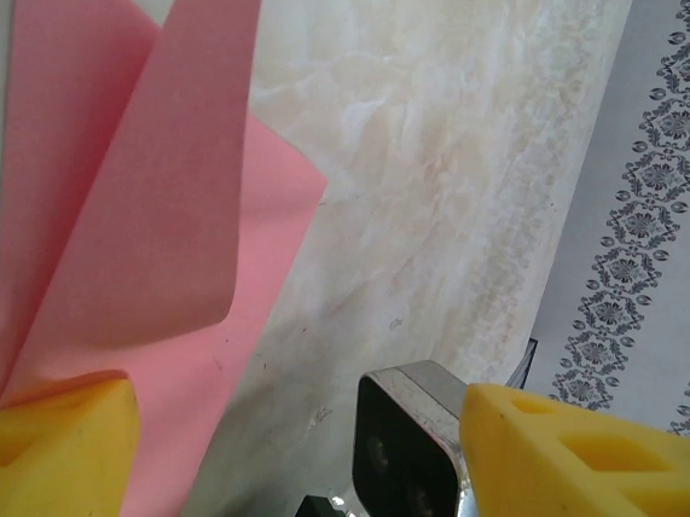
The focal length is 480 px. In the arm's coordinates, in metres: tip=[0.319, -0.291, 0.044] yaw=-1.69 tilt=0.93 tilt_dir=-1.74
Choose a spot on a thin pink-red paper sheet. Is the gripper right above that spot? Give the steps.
Thin pink-red paper sheet: at (156, 211)
Going straight down, the gripper lands at: (206, 348)
Gap right in the picture ≈ -0.010 m
Gap up in the picture ≈ 0.039 m
Picture right, in the arm's axes = (cos(yaw), sin(yaw)) = (cos(-1.69), sin(-1.69)) = (-0.119, -0.993)
Picture up, in the arm's axes = (-sin(yaw), cos(yaw)) = (0.993, -0.119)
Move = gap right × picture right + gap up × picture up = -0.010 × (-0.119, -0.993) + 0.039 × (0.993, -0.119) = (0.040, 0.005) m
Goal = tip + move = (0.319, -0.291) + (0.040, 0.005) = (0.359, -0.286) m
Distance to move = √(0.040² + 0.005²) = 0.040 m
Lined up (within 0.02 m)? 0.040 ≥ 0.02, so no
